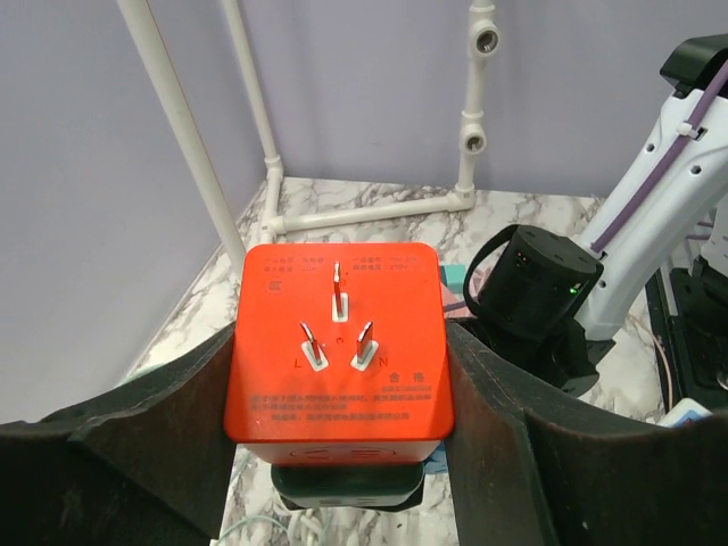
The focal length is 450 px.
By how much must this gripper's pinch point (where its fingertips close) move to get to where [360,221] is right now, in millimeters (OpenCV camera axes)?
(-7, -124, 670)

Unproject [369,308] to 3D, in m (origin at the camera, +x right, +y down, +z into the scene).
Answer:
(0.001, 0.009, 0.126)

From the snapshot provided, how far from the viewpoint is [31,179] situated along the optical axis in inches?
19.27

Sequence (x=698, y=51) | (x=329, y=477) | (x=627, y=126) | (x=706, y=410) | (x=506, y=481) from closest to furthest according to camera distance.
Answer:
(x=506, y=481)
(x=329, y=477)
(x=698, y=51)
(x=706, y=410)
(x=627, y=126)

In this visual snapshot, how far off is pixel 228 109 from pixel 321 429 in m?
0.831

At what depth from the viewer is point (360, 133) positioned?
872 mm

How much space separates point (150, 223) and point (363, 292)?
63.7 cm

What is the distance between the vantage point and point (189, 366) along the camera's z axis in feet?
0.334

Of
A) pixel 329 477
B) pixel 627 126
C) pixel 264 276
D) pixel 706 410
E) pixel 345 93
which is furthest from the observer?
pixel 345 93

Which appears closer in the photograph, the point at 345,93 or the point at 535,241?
the point at 535,241

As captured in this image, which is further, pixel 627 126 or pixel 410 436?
pixel 627 126

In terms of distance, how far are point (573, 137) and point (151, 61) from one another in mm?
660

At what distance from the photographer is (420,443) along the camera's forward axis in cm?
11.3

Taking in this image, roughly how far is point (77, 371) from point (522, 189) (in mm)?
796

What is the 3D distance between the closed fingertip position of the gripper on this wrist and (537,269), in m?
0.172

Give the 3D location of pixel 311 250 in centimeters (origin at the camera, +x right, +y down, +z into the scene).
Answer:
(-1.7, -0.8, 13.6)

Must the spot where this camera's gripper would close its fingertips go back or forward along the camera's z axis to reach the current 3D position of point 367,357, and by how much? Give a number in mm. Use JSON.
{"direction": "back", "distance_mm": 29}

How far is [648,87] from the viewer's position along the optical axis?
2.220ft

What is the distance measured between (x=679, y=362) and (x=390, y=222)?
0.486 metres

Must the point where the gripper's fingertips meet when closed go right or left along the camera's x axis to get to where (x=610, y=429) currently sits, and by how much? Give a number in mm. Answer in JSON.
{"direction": "right", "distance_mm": 40}

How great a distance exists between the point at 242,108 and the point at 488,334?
73.9 cm

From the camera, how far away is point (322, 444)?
0.114 meters

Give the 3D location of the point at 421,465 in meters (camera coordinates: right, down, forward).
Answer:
(0.019, 0.066, 0.157)

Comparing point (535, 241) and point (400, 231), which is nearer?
point (535, 241)

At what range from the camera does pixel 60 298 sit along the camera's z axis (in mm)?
544

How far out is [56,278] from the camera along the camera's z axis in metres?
0.534

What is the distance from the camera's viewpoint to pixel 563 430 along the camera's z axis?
6.0 centimetres
